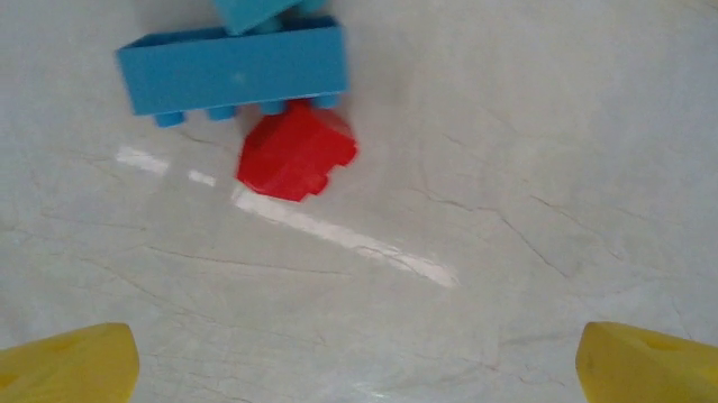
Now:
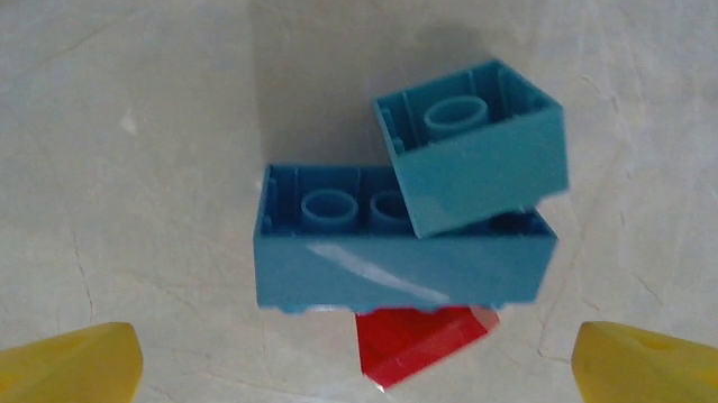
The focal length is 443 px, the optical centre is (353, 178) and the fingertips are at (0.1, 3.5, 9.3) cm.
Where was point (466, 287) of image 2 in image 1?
[290, 80]
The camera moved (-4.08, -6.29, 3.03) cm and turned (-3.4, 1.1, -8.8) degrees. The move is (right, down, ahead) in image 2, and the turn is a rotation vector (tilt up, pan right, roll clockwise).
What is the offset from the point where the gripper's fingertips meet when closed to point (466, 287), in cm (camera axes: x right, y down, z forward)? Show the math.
Match in image 1: (290, 80)
Lens distortion: small
With the camera's turn undone = (290, 80) rotated by (3.4, -1.1, 8.8) degrees = (298, 42)
Disparity in y = 42 − 287 = -245 px
Pixels from centre = 42 − 178 = -136 px
Depth = (focal length × move down − pixels from centre × move ahead) ÷ disparity = (443 × (-6.29) − (-136) × 3.03) ÷ (-245) = (-2786.47 − (-412.08)) ÷ (-245) = -2374.39 ÷ (-245) = 9.7 cm
Right of the camera = (x − centre x) × depth ÷ focal length = (466 − 353) × 9.7 ÷ 443 = 2.5 cm
Down from the camera = (y − centre y) × depth ÷ focal length = (287 − 178) × 9.7 ÷ 443 = 2.4 cm
Offset = (right, down, depth) − fingertips = (2.5, 2.4, 9.7) − (0.1, 3.5, 9.3) = (2.4, -1.1, 0.4) cm
Between the fingers? maybe
